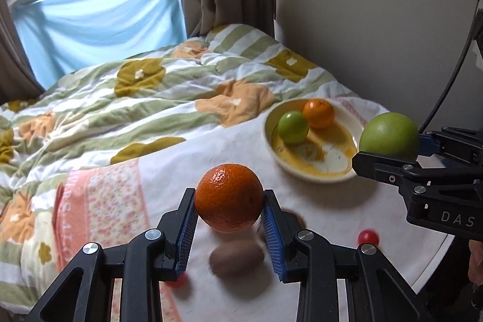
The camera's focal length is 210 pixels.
**Question:** Suppose the fingers open to 15 millimetres. Is the mandarin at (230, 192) too wide to slip between them?
**Answer:** Yes

**Question:** Identify the direction, left or right, in which the small red tomato at (369, 236) must move to be horizontally centred in the picture.
**Answer:** left

**Question:** To bring the cream plate at (322, 157) to the mandarin, should the robot move it toward the left or the right side of the image?
**Answer:** left

**Question:** Quick one: is the cream plate at (322, 157) closer to the lens than the small red tomato at (369, 236), or farther?
**Answer:** farther

**Question:** Seen from the camera, does the mandarin have to move closer or farther to get over to the cream plate at (322, 157)?
**Answer:** farther

